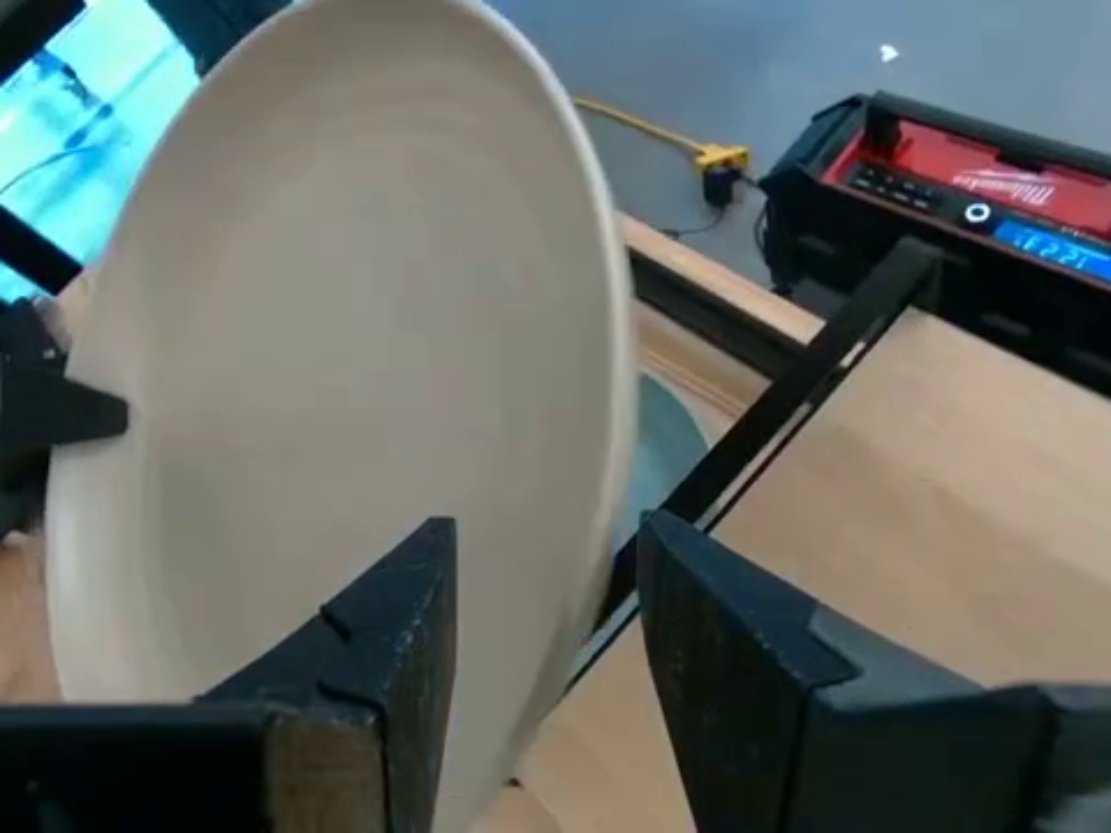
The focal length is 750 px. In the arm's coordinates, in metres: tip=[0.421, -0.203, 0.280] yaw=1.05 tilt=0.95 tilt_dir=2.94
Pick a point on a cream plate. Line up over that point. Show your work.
Cream plate: at (357, 325)
Spot straight below the gripper: (698, 698)
Offset right in the image ~ -0.061 m
Offset up in the image ~ 0.079 m
Image right, in the arm's axes = (cos(yaw), sin(yaw)) = (cos(1.05), sin(1.05)) = (0.498, 0.867)
Image up, in the arm's axes = (-sin(yaw), cos(yaw)) = (-0.867, 0.498)
Move = offset right * image right + offset up * image up = -0.061 * (0.498, 0.867) + 0.079 * (-0.867, 0.498) = (-0.099, -0.014) m
Goal = tip + move = (0.421, -0.203) + (-0.099, -0.014) = (0.322, -0.217) m
Length of the move = sqrt((-0.099)**2 + (-0.014)**2) = 0.100 m
Lined up before the move (within 0.02 m)? 0.100 >= 0.02, so no
